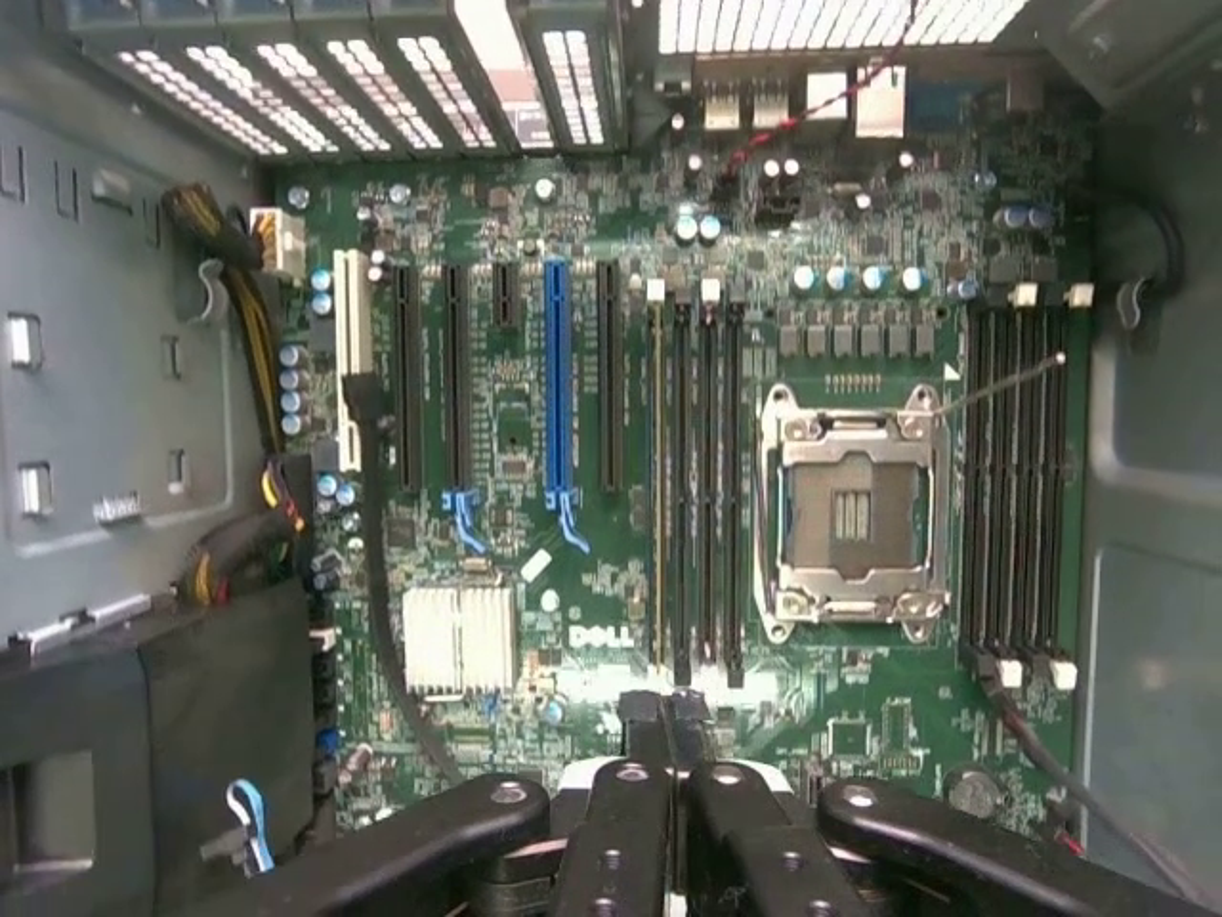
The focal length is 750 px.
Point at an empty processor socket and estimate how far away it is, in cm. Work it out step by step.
Pixel: (850, 505)
Opposite edges: (852, 411), (852, 623)
Apparent size = 623 - 411 = 212 px
Real size ≈ 8.4 cm
Depth = focal length × real size / apparent size = 750 × 8.4 / 212 = 29.7 cm
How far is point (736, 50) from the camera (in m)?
0.254
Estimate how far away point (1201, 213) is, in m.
0.235
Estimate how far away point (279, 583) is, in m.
0.277
